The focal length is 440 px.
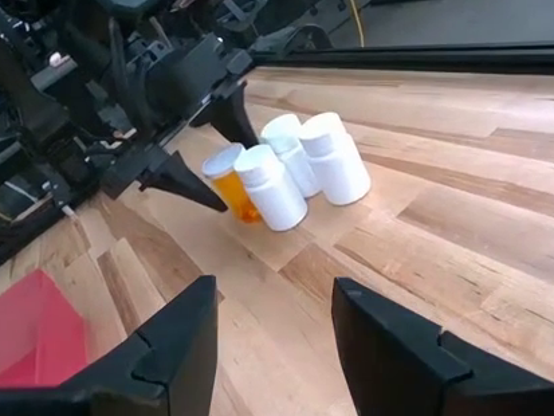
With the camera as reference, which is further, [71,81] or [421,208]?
[71,81]

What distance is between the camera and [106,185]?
343 millimetres

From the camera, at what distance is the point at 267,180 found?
361 mm

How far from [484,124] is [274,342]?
250 mm

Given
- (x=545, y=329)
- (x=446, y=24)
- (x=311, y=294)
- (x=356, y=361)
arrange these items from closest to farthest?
(x=356, y=361)
(x=545, y=329)
(x=311, y=294)
(x=446, y=24)

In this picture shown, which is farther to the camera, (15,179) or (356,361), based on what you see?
(15,179)

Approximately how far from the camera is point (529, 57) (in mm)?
393

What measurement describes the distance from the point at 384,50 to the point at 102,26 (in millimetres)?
359

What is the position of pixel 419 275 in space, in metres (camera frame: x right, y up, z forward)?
(0.092, -0.044, 0.290)

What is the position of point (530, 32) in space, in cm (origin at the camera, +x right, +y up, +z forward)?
(118.6, 82.3, 214.9)

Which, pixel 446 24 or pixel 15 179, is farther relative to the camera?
pixel 446 24

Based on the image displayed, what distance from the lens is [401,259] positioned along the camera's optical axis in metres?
0.31

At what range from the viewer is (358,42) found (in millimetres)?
3088

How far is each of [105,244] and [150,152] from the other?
0.25 meters

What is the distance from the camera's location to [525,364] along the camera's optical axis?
22.2 centimetres

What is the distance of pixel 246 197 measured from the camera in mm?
407

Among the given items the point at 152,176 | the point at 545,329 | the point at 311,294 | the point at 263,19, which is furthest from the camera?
the point at 263,19

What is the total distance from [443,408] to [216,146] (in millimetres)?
576

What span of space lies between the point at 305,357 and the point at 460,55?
0.34 m

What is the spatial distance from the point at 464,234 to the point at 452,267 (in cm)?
2.9

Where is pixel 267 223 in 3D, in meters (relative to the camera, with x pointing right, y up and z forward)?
(-0.009, -0.014, 0.397)

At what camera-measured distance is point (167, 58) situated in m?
0.34

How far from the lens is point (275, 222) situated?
1.261 feet
